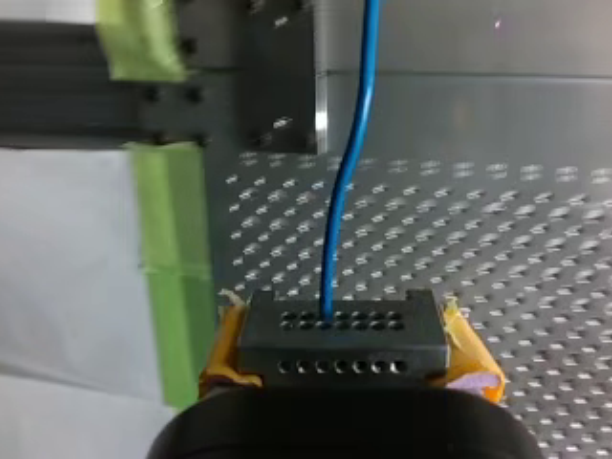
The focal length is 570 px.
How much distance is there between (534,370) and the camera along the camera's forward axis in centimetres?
38.5

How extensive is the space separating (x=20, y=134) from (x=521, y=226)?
1.169 feet

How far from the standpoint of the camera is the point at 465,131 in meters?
0.347

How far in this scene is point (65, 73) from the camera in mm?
404

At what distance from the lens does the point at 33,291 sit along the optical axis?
46.8 cm

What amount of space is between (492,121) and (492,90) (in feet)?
0.058

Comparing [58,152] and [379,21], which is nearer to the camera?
[379,21]

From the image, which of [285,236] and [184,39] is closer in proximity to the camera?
[184,39]

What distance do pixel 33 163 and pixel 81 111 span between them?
0.180ft

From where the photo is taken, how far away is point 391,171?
36.6 cm

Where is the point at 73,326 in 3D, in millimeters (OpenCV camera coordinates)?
(-186, 78, 470)

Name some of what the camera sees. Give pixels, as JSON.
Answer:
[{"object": "cable", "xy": [345, 173]}]

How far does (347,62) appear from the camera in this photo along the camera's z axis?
35.1 centimetres

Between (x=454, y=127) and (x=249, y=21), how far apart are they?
0.456ft

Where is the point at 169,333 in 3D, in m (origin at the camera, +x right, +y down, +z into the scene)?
(-0.105, 0.080, 0.448)

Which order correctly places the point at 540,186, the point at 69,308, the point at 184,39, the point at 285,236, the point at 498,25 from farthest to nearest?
1. the point at 69,308
2. the point at 285,236
3. the point at 184,39
4. the point at 540,186
5. the point at 498,25

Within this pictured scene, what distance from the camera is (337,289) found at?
15.80 inches

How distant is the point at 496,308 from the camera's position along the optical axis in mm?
378
